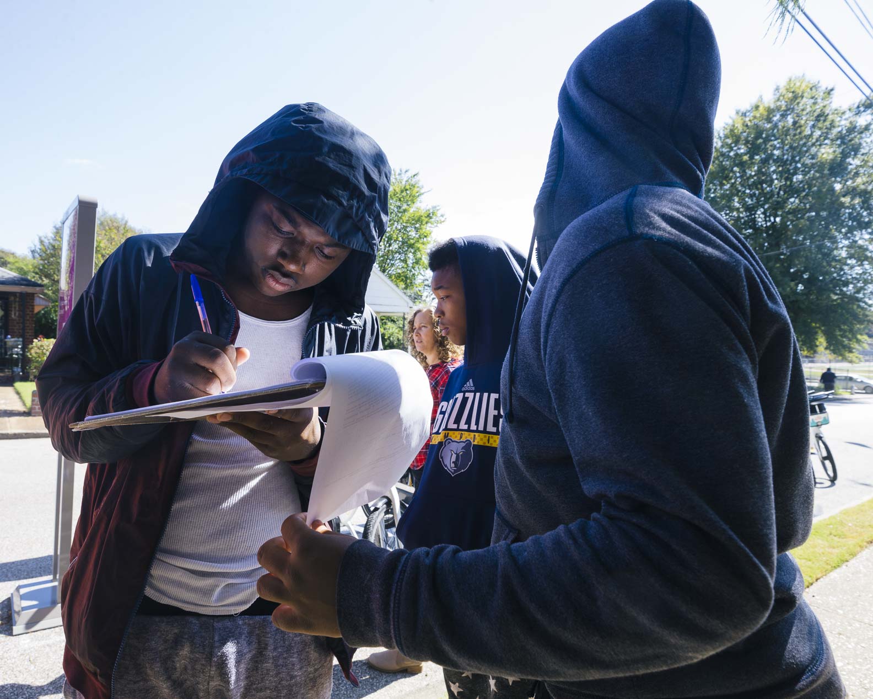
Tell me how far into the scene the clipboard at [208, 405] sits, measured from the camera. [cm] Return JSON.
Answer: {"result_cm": 74.6}
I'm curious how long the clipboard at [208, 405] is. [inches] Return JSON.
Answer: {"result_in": 11.1}
